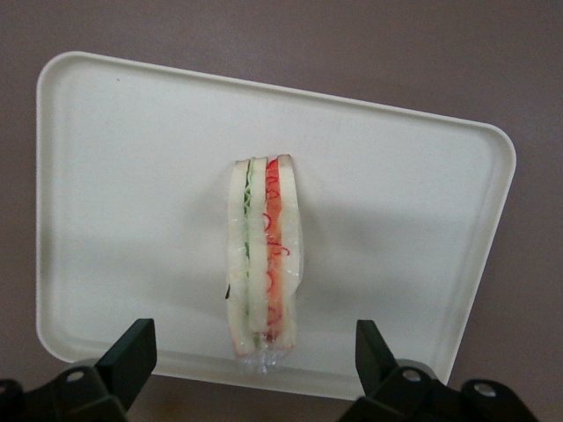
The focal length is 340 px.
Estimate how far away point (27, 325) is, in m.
0.313
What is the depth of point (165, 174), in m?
0.283
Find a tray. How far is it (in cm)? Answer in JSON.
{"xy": [403, 188], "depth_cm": 28.7}
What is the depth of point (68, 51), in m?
0.263
